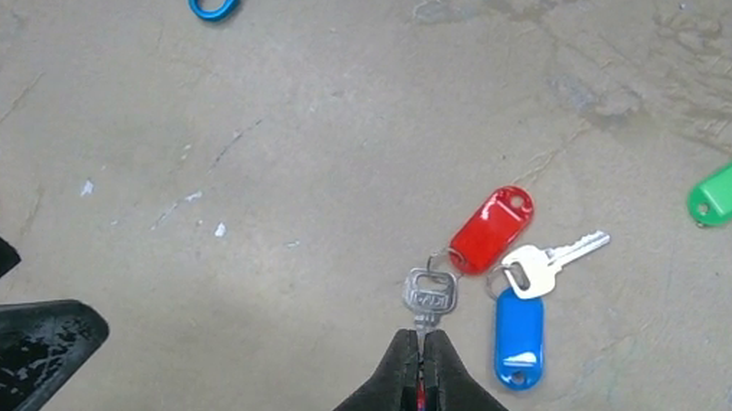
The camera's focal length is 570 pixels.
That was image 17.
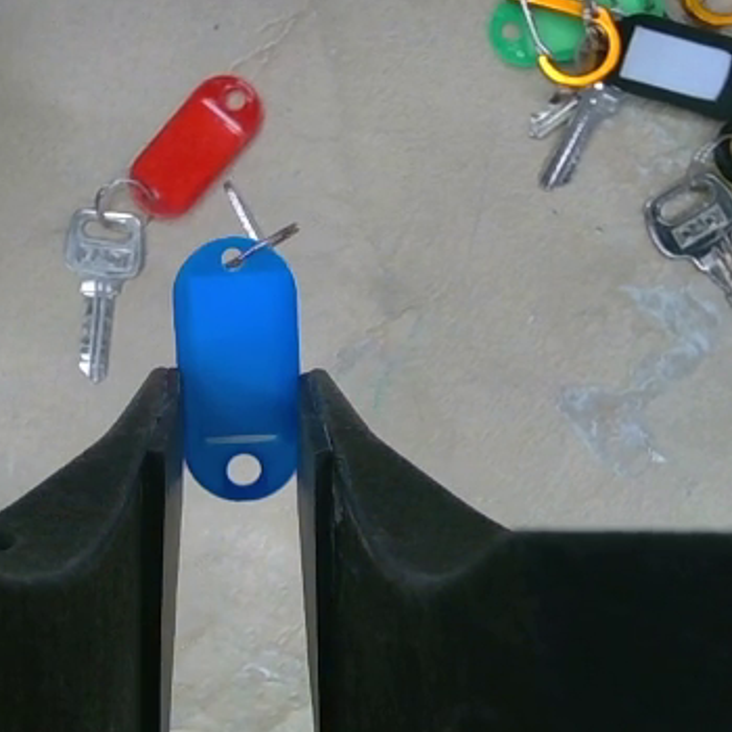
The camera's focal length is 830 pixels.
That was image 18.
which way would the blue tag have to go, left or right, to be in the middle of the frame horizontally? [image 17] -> Left.
